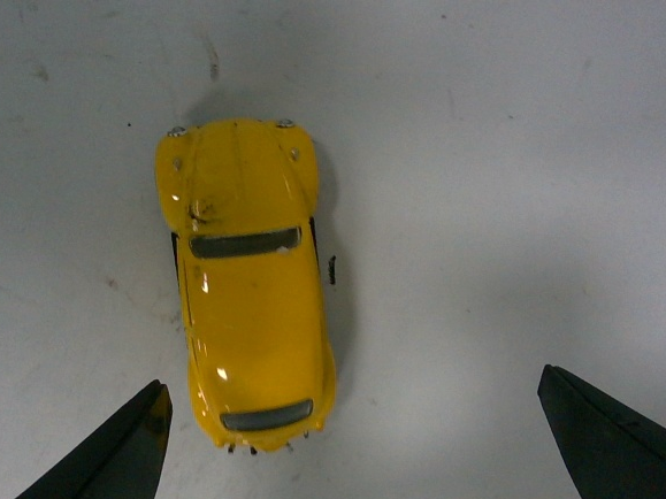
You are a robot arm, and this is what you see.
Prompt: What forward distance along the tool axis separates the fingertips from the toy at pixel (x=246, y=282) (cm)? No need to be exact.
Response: It's 3 centimeters.

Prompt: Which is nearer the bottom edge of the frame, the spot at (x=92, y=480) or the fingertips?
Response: The spot at (x=92, y=480) is closer to the bottom edge than the fingertips.

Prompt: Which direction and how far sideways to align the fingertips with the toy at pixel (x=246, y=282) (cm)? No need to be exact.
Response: Probably 2 centimeters left.

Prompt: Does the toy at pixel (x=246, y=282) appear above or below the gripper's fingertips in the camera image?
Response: The toy at pixel (x=246, y=282) appears above the gripper's fingertips in the camera image.

